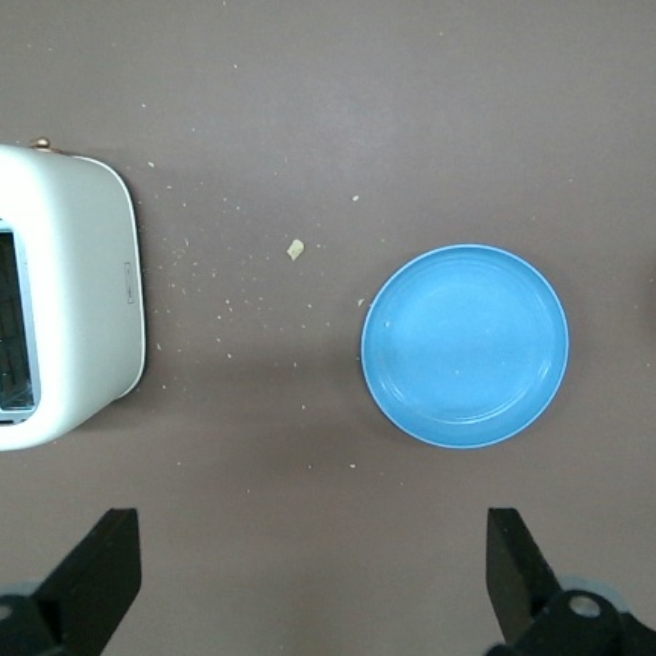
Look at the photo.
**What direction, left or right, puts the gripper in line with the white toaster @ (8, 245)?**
Aligning the TCP with the white toaster @ (8, 245) requires a shift to the left.

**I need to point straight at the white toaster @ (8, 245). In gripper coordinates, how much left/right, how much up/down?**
Aligning the claw with the white toaster @ (8, 245) in gripper coordinates takes 0.244 m to the left and 0.077 m up.

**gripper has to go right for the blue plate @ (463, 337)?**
Yep

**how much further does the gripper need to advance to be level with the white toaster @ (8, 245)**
In the pointing direction, the distance still to close between the jaws and the white toaster @ (8, 245) is 0.274 m.

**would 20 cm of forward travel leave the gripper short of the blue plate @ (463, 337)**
Yep

